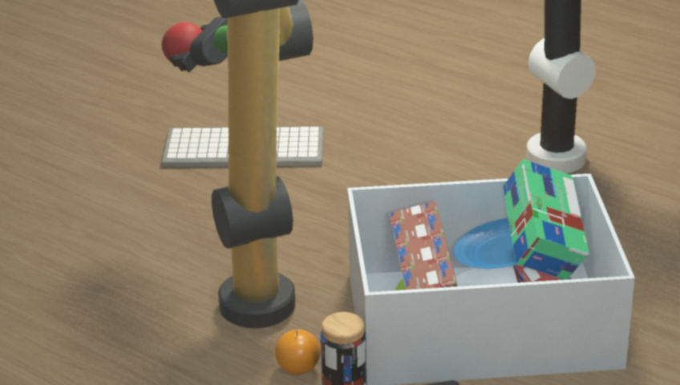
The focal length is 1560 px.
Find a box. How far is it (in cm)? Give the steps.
Location: (422, 248)
Opposite edges: (399, 255), (446, 243)
Apparent size = sqrt((446 - 399)^2 + (255 - 243)^2) = 49 px
Actual size: about 7.6 cm
Depth = focal length * actual size / apparent size = 1560 * 7.6 / 49 = 242.0 cm
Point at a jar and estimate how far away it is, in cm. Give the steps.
Location: (343, 350)
Opposite edges: (321, 349), (366, 348)
Apparent size = sqrt((366 - 321)^2 + (349 - 348)^2) = 45 px
Actual size: about 6.6 cm
Depth = focal length * actual size / apparent size = 1560 * 6.6 / 45 = 228.8 cm
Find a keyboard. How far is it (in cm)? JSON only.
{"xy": [215, 147], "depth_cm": 297.2}
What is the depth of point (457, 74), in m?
3.243
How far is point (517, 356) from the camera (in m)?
2.373
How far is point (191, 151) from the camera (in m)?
2.958
